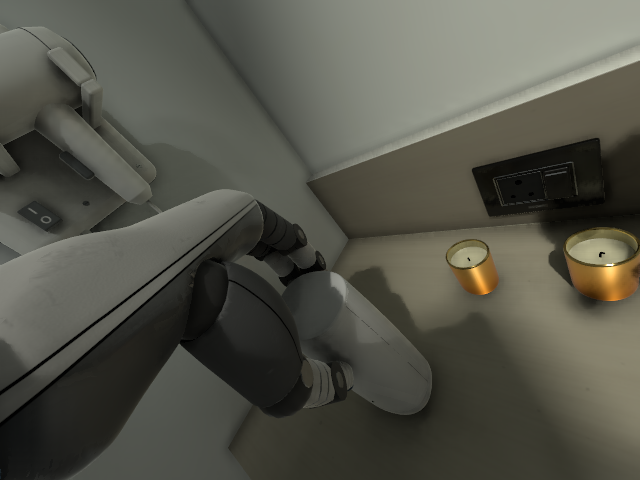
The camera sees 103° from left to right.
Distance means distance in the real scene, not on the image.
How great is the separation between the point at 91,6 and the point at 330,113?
1.119 ft

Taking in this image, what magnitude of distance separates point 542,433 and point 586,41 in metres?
0.36

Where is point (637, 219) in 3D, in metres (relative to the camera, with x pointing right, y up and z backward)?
(0.367, 0.024, -0.295)

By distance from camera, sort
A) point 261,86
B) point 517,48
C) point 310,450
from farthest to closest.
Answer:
point 261,86, point 310,450, point 517,48

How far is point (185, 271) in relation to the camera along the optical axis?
0.291 feet

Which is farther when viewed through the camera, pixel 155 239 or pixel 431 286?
pixel 431 286

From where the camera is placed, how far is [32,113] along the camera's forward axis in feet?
0.73

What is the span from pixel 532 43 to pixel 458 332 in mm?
326

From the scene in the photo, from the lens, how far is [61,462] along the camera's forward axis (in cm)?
5.8

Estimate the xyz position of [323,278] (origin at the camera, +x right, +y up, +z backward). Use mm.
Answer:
(3, -32, -215)

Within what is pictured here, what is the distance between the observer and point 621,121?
0.814ft

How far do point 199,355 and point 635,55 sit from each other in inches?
15.75

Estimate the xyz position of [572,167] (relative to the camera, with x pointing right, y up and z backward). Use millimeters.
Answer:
(286, 82, -290)

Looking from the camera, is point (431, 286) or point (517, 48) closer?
point (517, 48)

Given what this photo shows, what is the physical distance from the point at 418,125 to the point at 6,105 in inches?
17.25

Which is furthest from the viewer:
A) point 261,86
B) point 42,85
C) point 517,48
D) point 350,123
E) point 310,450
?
point 261,86

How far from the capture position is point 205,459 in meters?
0.39

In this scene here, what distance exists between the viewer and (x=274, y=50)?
15.67 inches

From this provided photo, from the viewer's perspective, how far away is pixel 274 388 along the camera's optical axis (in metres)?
0.11

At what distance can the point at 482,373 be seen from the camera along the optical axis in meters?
0.28

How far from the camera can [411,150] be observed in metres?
0.38

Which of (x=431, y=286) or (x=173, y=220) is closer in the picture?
(x=173, y=220)

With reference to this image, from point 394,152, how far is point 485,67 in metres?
0.14
